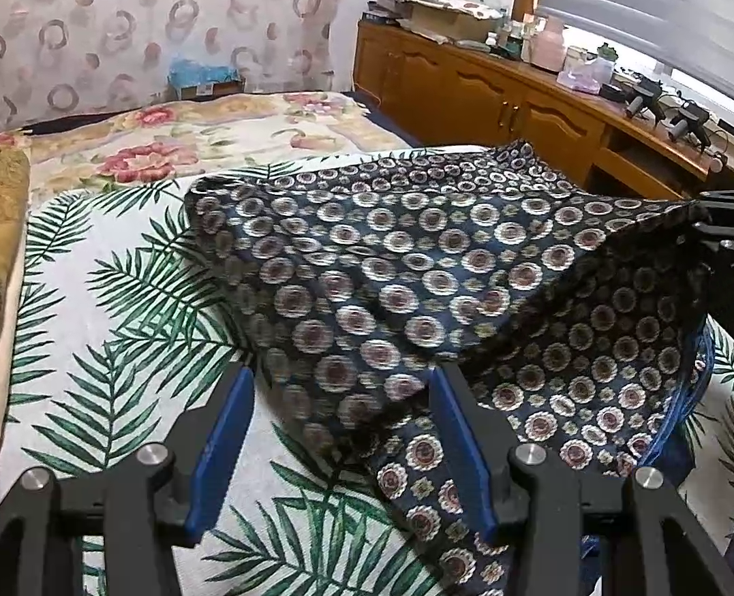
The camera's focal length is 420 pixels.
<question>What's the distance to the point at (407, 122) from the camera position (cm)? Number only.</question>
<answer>195.1</answer>
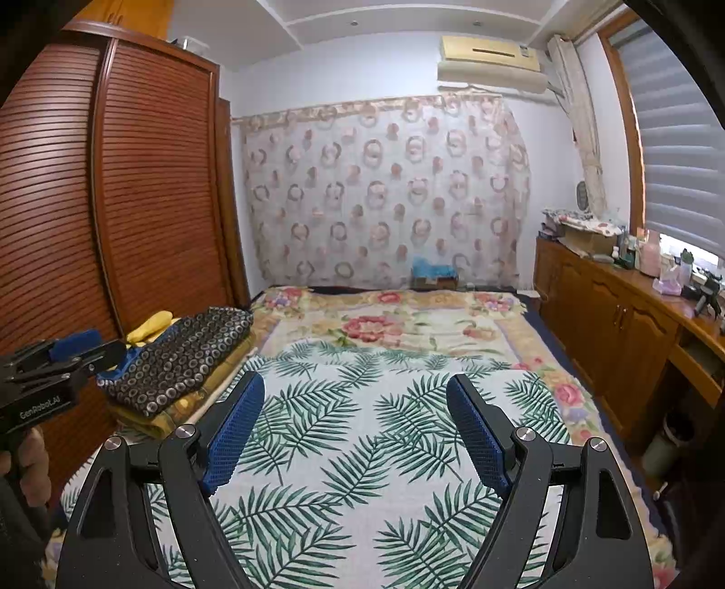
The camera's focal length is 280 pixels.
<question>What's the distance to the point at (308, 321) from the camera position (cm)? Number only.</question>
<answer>132.3</answer>
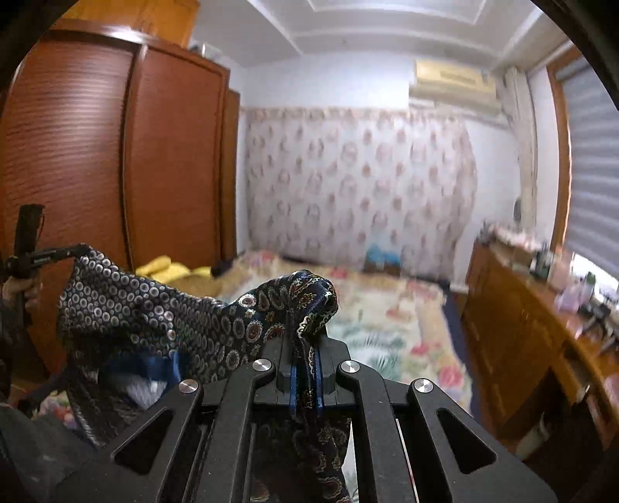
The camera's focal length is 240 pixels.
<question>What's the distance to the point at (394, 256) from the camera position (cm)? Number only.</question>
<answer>209.8</answer>
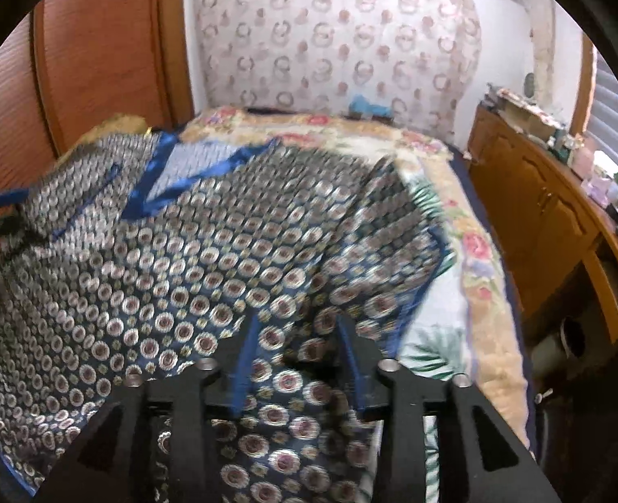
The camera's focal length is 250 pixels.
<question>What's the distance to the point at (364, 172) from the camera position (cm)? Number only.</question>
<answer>30.3</answer>
